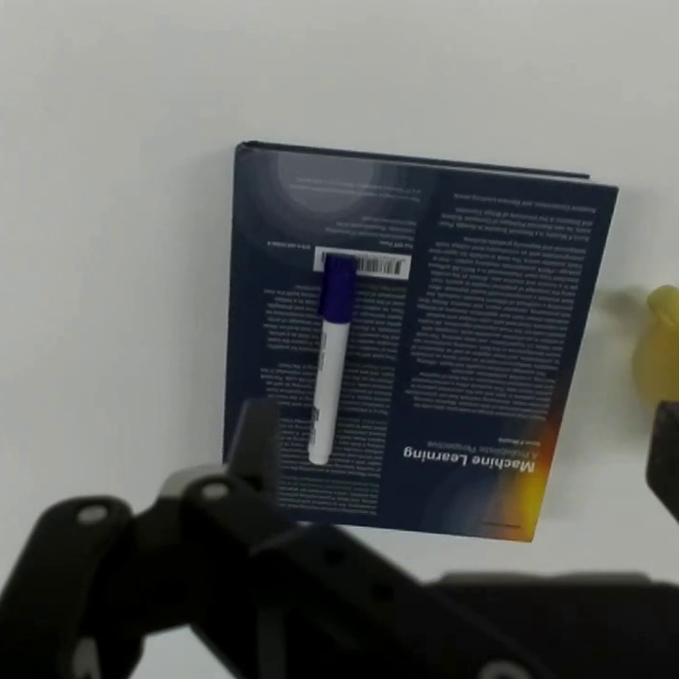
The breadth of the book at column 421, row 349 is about two hundred ten millimetres.
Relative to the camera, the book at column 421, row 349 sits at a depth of four hundred fourteen millimetres.
